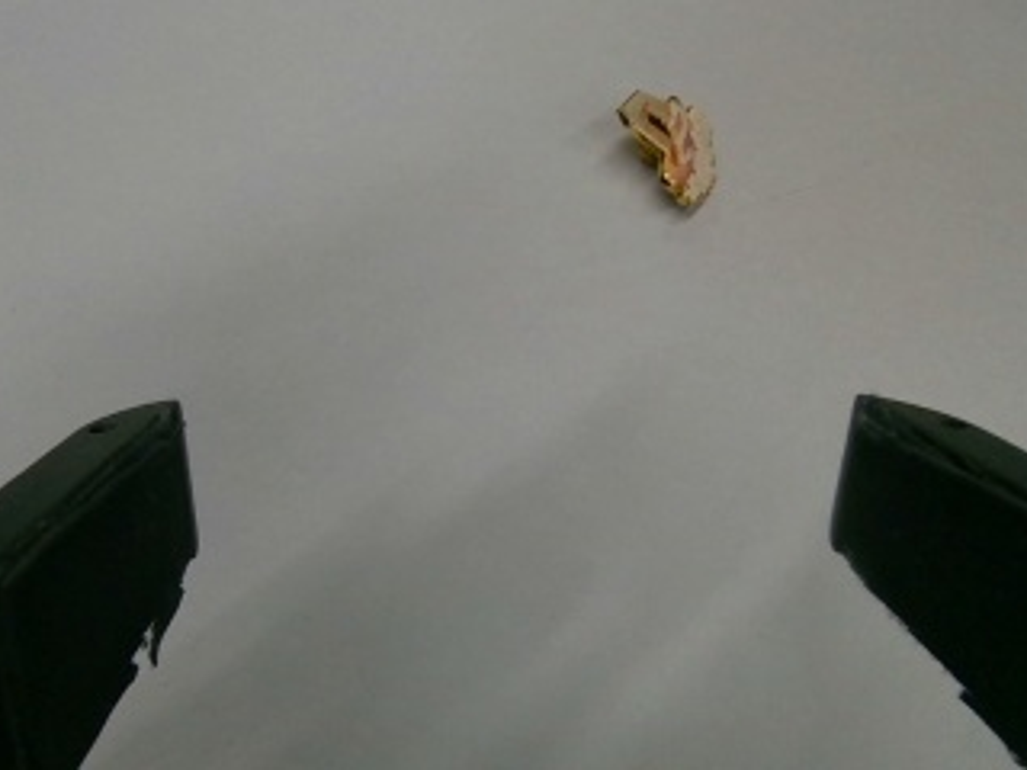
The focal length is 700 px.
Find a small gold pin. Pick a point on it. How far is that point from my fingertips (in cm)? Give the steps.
Where the fingertips would meet: at (499, 431), depth ≈ 11.4 cm
Small gold pin: at (669, 126), depth ≈ 18.4 cm
Forward = object depth − fingertip depth = 18.4 − 11.4 = 7.0 cm
Right of the fingertips ≈ 5.1 cm
Down from the fingertips ≈ -7.6 cm
Total distance = √(forward² + right² + down²) = √(7.0² + 5.1² + (-7.6)²) = 11.5 cm
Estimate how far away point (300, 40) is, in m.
0.212
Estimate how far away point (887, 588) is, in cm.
8.4
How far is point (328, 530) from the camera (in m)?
0.137
